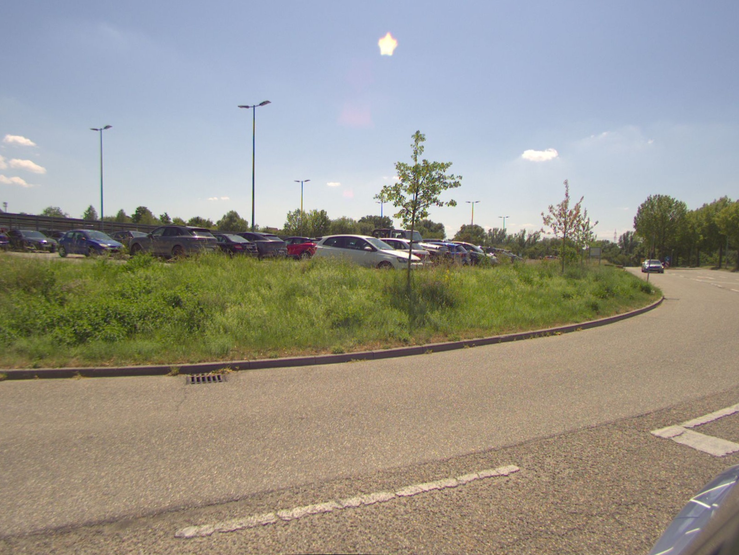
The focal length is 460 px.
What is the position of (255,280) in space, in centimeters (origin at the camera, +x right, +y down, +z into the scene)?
(-248, 7, 976)

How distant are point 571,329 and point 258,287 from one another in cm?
703

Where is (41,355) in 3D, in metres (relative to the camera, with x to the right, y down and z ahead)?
(-4.44, 1.01, 5.91)

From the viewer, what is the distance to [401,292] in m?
10.7

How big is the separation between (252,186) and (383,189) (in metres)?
21.8

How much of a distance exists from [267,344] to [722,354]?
25.0 ft

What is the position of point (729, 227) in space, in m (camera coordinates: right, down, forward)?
(43.17, -5.81, 58.53)

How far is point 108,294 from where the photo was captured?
794 centimetres

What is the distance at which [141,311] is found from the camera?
745cm

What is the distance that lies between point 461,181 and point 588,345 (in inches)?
177

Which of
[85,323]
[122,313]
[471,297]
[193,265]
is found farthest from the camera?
[471,297]

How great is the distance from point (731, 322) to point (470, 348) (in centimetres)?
840

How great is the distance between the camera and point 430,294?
427 inches

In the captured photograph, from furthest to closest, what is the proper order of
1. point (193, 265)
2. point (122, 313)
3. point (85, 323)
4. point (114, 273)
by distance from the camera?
point (193, 265) → point (114, 273) → point (122, 313) → point (85, 323)

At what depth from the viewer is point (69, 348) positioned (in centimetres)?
636

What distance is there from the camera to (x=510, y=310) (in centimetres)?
1075

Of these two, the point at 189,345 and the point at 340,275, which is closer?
the point at 189,345

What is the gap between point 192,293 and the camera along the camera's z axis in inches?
334

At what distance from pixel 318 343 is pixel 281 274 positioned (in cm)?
381

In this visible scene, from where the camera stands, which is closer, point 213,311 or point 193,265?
point 213,311

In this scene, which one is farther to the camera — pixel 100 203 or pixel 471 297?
pixel 100 203

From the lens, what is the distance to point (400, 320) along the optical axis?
8926mm

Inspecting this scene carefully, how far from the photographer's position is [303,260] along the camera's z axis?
12.9 metres
